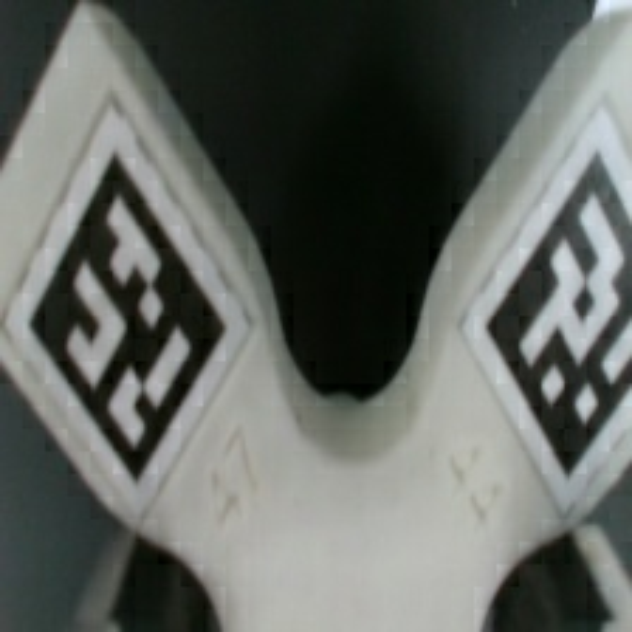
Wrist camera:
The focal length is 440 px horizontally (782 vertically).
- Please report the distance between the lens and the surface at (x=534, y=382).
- 6.5 cm.
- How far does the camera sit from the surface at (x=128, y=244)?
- 6.4 cm.
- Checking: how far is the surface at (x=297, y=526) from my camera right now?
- 7.1 cm.
